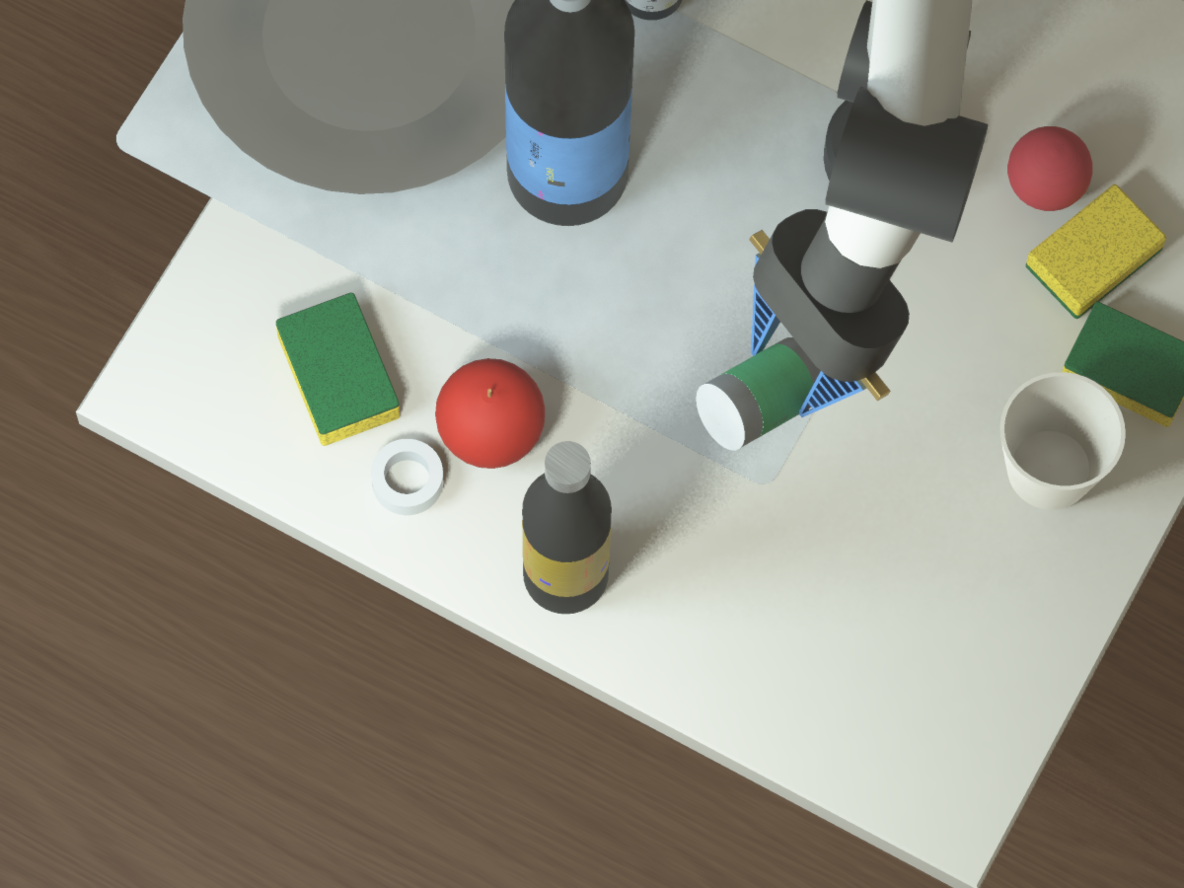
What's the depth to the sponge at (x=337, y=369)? 10.0 feet
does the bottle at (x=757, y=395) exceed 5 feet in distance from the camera yes
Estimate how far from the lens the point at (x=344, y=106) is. 10.3 feet
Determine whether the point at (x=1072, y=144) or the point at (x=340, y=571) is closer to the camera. the point at (x=1072, y=144)
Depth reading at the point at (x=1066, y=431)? 10.0 feet
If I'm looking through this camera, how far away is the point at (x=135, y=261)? 12.8 feet
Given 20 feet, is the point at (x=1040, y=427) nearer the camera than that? yes
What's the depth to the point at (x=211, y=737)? 12.3 feet
